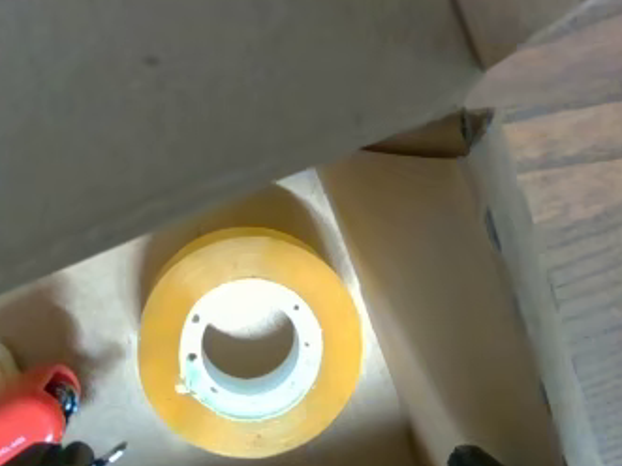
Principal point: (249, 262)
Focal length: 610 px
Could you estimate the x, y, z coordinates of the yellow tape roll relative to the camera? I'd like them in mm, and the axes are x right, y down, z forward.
(-3, 39, 151)
